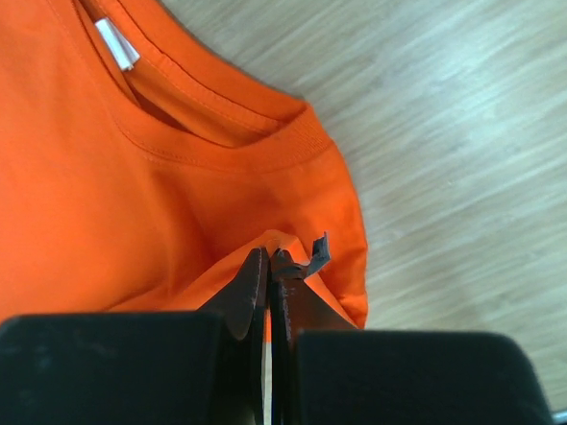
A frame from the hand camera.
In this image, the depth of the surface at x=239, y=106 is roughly 20.6 cm.
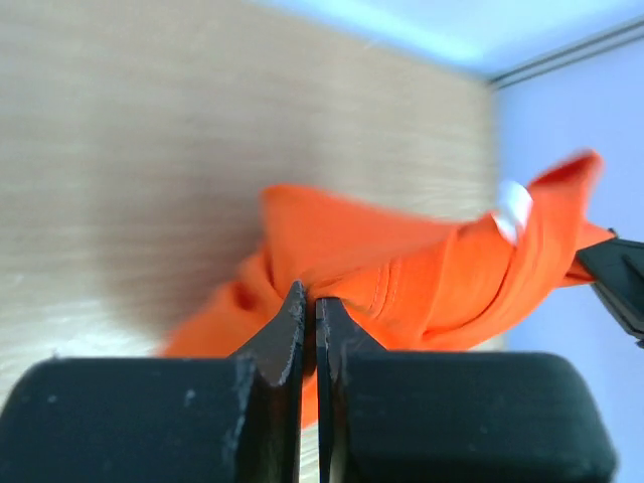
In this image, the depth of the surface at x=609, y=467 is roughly 3.0 cm.
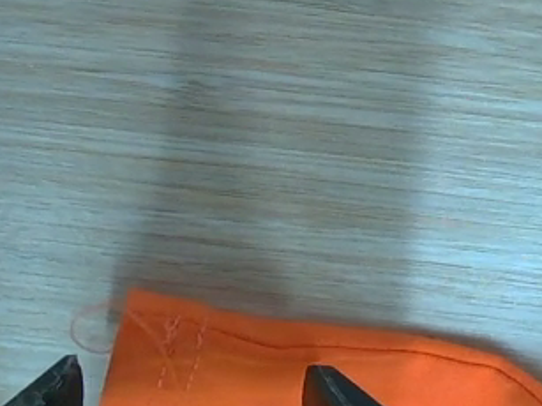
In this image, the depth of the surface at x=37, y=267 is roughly 15.6 cm.
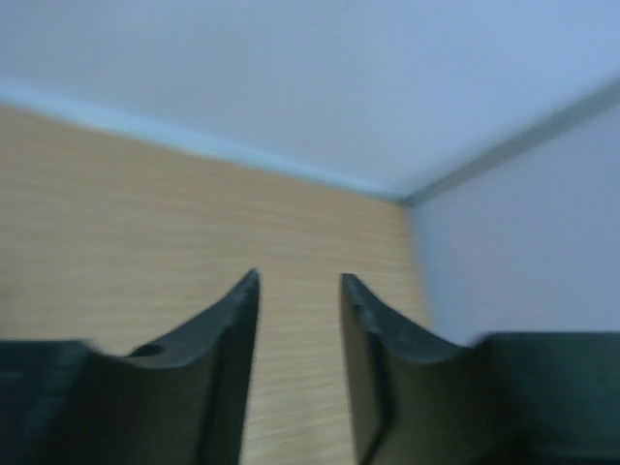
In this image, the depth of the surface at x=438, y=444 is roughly 5.3 cm.
